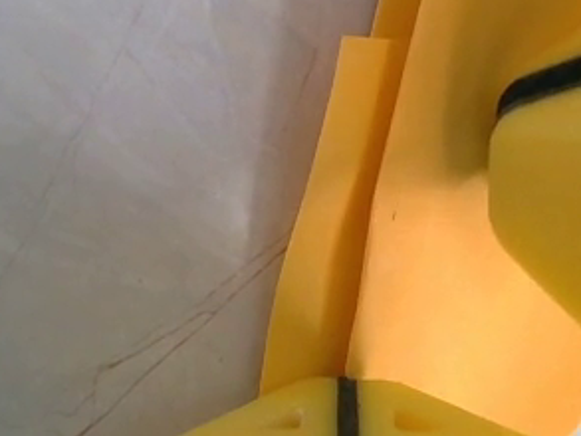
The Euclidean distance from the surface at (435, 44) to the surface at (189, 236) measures 3.3 cm.
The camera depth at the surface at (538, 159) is 7.4 cm.
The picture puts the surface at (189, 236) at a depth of 8.2 cm.
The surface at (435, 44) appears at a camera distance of 8.3 cm.
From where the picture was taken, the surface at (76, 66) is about 7.1 cm away.
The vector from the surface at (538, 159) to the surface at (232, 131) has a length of 3.1 cm.
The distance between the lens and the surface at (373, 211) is 8.7 cm.
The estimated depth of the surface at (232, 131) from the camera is 8.1 cm.
